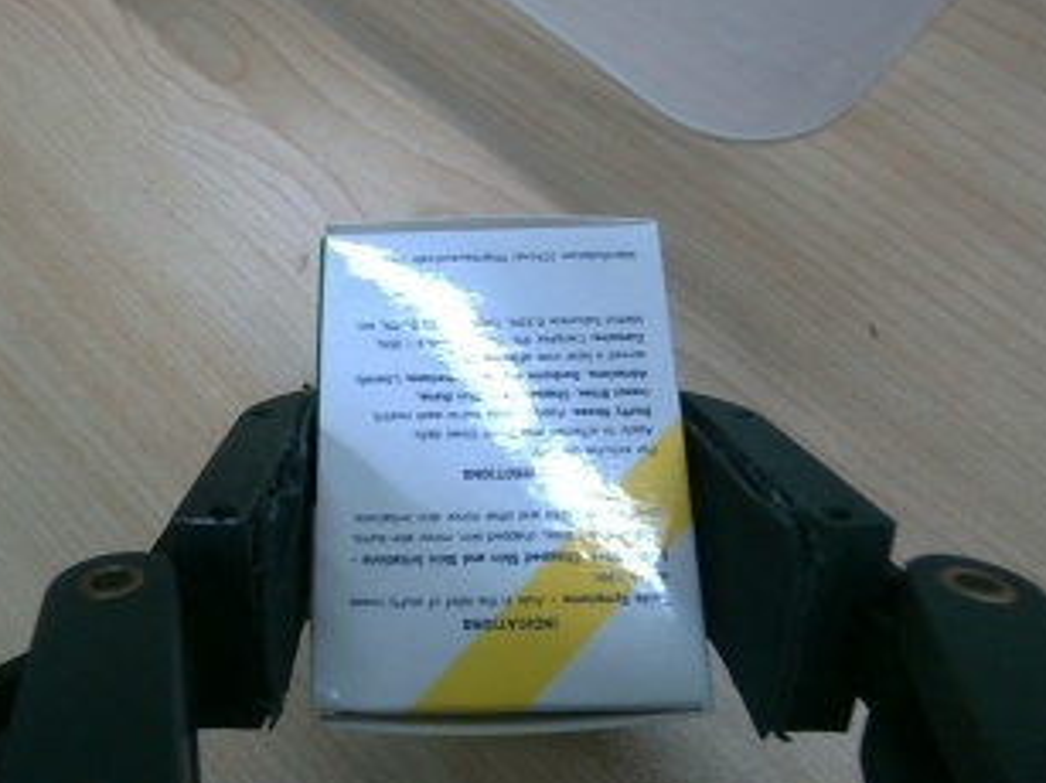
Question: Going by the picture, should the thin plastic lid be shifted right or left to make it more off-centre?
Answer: Right.

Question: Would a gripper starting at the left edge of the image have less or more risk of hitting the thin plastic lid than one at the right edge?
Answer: Less.

